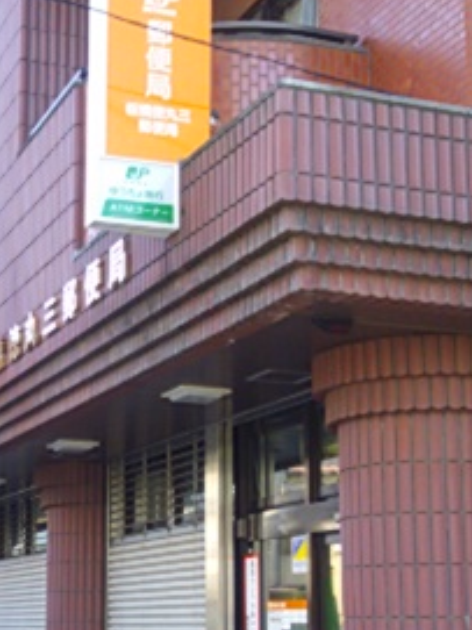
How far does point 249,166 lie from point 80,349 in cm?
285

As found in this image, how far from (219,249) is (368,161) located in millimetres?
935

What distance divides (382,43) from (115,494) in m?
5.69

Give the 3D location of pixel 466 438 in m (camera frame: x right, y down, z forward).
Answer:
(1.22, 0.66, 7.08)

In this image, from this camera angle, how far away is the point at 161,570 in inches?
435

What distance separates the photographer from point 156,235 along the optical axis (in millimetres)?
7486

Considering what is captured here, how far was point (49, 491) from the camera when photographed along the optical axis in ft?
41.3

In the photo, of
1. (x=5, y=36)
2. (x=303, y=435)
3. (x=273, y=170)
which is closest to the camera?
(x=273, y=170)

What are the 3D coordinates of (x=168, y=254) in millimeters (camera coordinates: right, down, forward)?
(-382, -338, 7468)

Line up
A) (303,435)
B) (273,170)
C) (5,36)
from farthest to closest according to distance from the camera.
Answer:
(5,36) → (303,435) → (273,170)

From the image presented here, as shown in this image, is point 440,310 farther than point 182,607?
No

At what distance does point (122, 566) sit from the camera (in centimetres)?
1196

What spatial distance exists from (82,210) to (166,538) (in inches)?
124

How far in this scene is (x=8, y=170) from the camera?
11.4 m

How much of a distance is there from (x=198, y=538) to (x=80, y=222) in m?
2.77

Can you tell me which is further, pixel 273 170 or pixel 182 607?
pixel 182 607

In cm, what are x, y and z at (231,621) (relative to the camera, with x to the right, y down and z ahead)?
(-3, 229, 974)

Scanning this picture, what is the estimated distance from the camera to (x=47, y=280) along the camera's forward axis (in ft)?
32.0

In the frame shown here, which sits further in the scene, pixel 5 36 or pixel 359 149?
pixel 5 36

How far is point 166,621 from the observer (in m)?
10.8

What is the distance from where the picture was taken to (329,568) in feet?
27.7

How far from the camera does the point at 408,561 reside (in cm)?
693

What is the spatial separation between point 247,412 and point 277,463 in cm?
52
